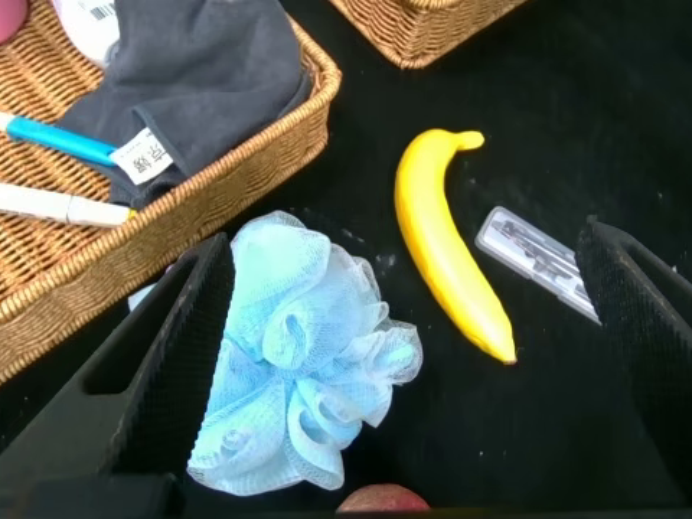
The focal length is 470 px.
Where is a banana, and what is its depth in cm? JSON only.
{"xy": [460, 289], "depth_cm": 31.1}
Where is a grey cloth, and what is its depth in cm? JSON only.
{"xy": [205, 77], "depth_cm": 30.5}
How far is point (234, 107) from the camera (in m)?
0.288
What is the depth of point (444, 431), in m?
0.300
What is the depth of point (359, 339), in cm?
22.4
